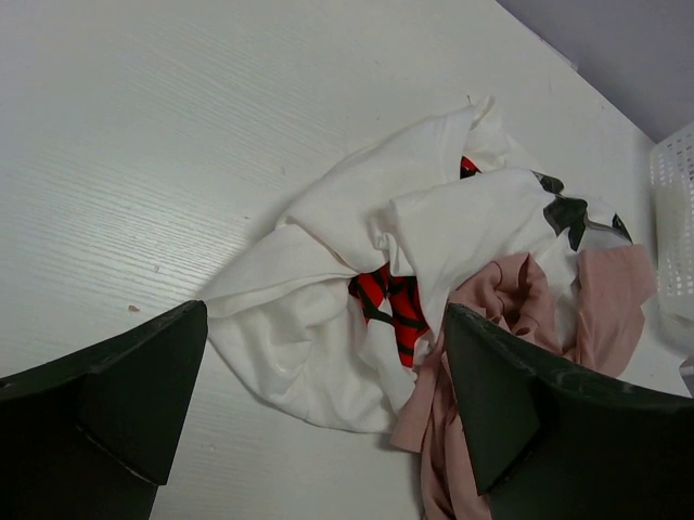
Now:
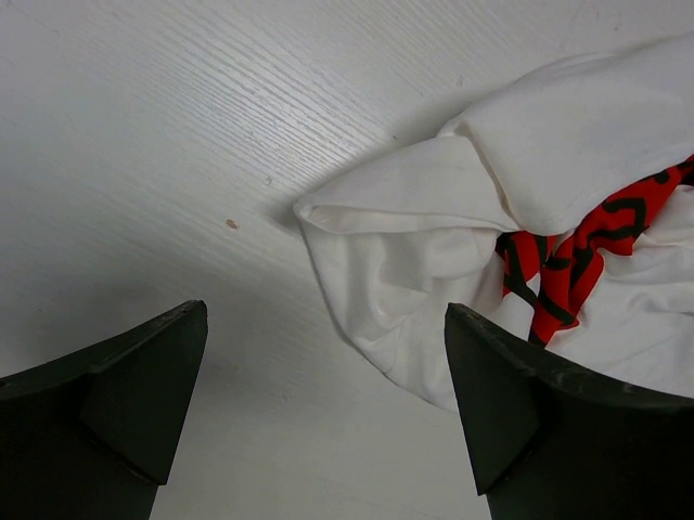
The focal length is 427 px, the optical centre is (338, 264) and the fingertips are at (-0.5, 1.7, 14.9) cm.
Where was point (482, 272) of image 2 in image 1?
[347, 311]
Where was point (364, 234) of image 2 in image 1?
[246, 311]
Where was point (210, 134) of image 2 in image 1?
[101, 244]
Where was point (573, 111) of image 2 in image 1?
[359, 187]
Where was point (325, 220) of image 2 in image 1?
[214, 310]
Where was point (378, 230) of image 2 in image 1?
[254, 304]
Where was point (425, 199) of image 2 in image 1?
[281, 273]
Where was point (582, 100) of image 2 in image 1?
[363, 178]
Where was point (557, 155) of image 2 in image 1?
[360, 217]
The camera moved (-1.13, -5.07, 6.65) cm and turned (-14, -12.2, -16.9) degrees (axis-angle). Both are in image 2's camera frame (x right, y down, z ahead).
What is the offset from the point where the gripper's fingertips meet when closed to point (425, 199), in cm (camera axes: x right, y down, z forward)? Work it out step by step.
Match in image 1: (281, 273)
Lens distortion: small
With the camera's turn undone = (281, 273) rotated by (14, 12.2, 16.9) degrees = (387, 164)
Disparity in x = 387 - 425 = -38 px
Pixels from centre = 387 - 338 = 49 px
Depth = (focal length * move right - pixels from centre * move ahead) / disparity = (427 * (-1.13) - 49 * 6.65) / (-38) = (-482.51 - 325.85) / (-38) = -808.36 / (-38) = 21.3 cm
Right of the camera = (x - centre x) * depth / focal length = (425 - 338) * 21.3 / 427 = 4.3 cm
Down from the camera = (y - centre y) * depth / focal length = (199 - 264) * 21.3 / 427 = -3.2 cm
Offset = (right, down, depth) - fingertips = (4.3, -3.2, 21.3) - (-0.5, 1.7, 14.9) = (4.8, -4.9, 6.4) cm
Between the fingers? no
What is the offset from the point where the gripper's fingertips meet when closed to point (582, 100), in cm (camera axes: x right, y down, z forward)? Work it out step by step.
Match in image 1: (363, 178)
Lens distortion: small
With the camera's turn undone = (363, 178) rotated by (14, 12.2, 16.9) degrees = (506, 83)
Disparity in x = 506 - 582 = -76 px
Pixels from centre = 506 - 338 = 168 px
Depth = (focal length * move right - pixels from centre * move ahead) / disparity = (427 * (-1.13) - 168 * 6.65) / (-76) = (-482.51 - 1117.2) / (-76) = -1599.71 / (-76) = 21.0 cm
Right of the camera ≈ 12.1 cm
Down from the camera ≈ -8.2 cm
Offset = (right, down, depth) - fingertips = (12.1, -8.2, 21.0) - (-0.5, 1.7, 14.9) = (12.6, -9.9, 6.1) cm
Between the fingers? no
